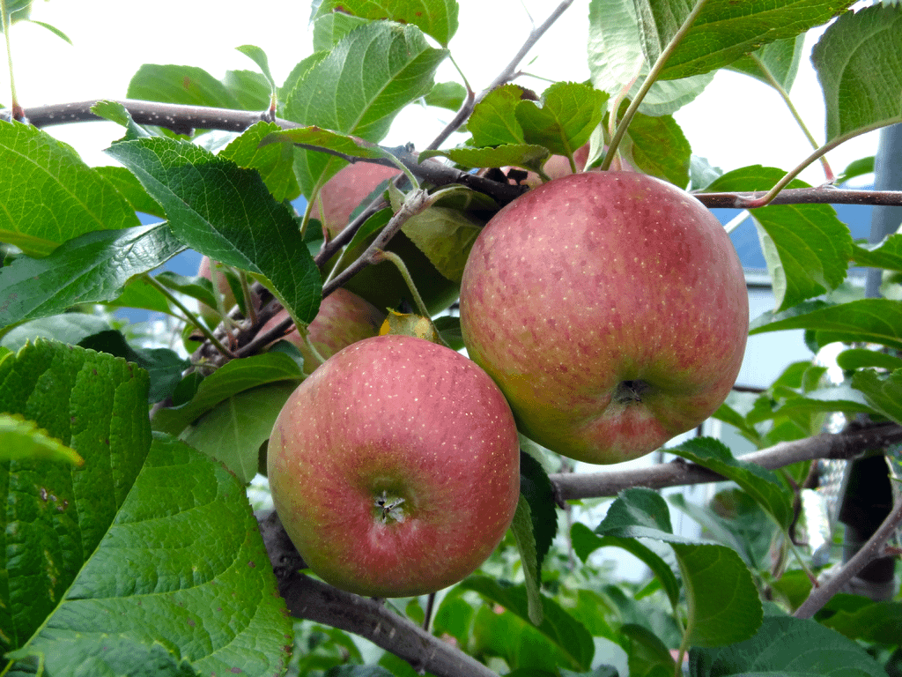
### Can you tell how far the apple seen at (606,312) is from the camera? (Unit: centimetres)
24.0 cm

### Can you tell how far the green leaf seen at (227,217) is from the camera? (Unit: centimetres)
26.1 cm

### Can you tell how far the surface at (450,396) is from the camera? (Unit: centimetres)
24.1 cm

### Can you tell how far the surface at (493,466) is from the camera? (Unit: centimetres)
24.2 cm

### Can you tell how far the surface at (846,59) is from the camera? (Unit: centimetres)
26.5 cm

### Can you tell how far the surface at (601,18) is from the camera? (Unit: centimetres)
30.3 cm

